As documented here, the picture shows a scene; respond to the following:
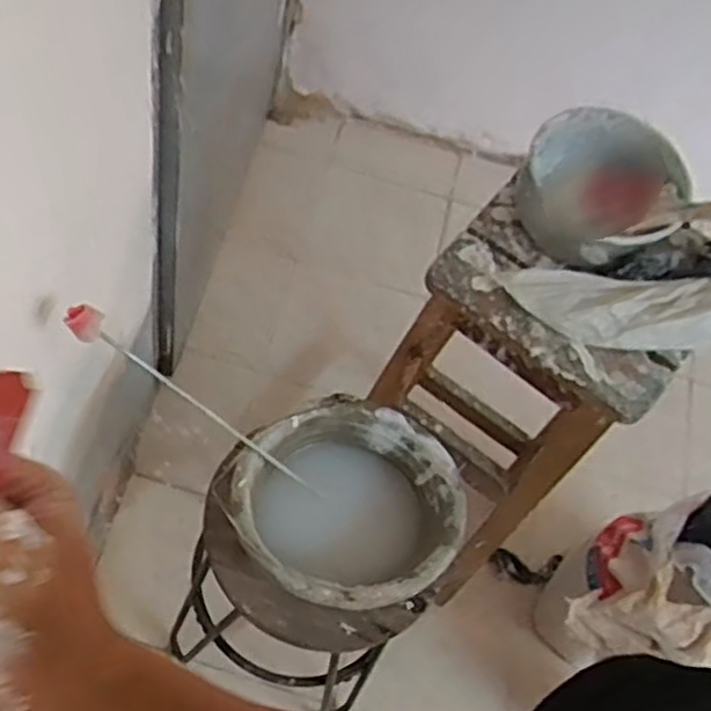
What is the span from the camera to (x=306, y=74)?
181.0 centimetres

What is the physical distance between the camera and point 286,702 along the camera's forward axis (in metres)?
1.264

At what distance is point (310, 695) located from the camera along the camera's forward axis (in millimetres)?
1245

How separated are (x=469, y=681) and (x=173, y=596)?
1.797ft

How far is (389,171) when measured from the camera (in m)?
1.894

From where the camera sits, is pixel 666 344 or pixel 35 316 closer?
pixel 35 316

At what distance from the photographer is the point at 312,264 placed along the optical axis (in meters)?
1.702

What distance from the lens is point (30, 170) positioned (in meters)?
0.725

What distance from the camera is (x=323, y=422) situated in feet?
3.018

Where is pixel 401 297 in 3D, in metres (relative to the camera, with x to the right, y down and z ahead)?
(0.089, -0.114, 1.682)

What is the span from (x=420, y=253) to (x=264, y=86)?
0.484 m

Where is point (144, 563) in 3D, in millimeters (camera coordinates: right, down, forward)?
(-384, 379, 1392)

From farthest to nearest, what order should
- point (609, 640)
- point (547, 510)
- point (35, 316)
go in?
point (547, 510)
point (609, 640)
point (35, 316)

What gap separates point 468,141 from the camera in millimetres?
1910

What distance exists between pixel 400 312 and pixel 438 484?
0.785m

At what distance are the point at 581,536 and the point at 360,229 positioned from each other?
0.784 m

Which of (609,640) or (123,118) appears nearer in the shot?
(123,118)

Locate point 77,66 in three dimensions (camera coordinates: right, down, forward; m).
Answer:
(-0.256, -0.263, 0.743)

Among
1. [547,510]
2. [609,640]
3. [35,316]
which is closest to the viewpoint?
[35,316]

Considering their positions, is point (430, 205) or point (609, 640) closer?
point (609, 640)

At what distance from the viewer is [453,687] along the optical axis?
137.7 cm

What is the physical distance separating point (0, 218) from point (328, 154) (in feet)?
4.039

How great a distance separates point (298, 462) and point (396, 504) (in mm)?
126
